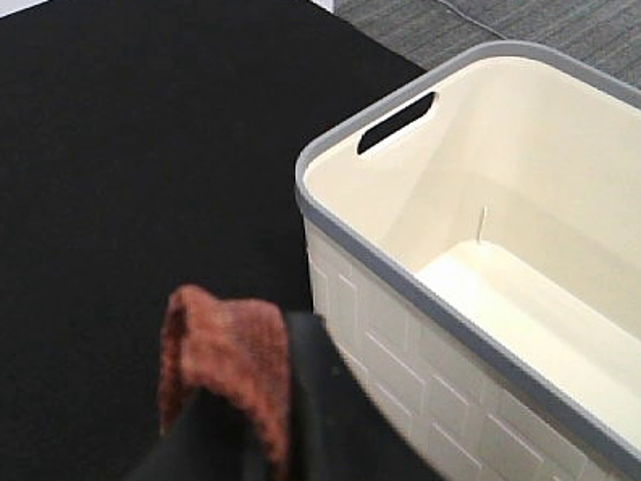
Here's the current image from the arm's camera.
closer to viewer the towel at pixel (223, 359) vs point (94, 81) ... The towel at pixel (223, 359)
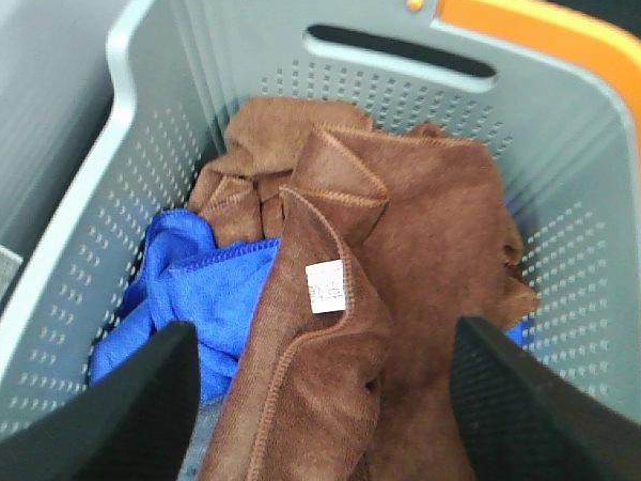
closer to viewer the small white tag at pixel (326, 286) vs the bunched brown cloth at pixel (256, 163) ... The small white tag
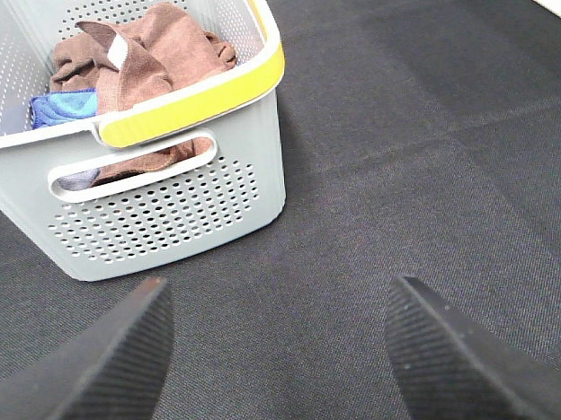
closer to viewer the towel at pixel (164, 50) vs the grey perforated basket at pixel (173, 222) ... The grey perforated basket
